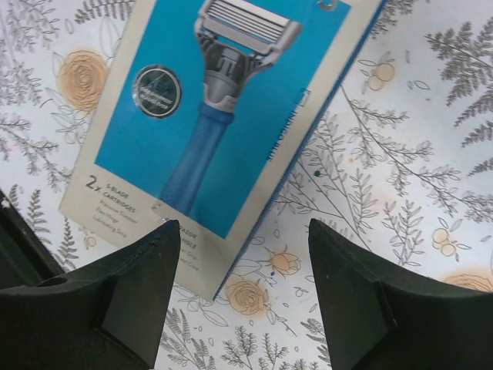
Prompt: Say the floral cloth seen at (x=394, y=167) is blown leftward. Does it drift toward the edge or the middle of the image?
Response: the middle

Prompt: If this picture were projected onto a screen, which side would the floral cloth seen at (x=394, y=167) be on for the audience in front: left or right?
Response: right

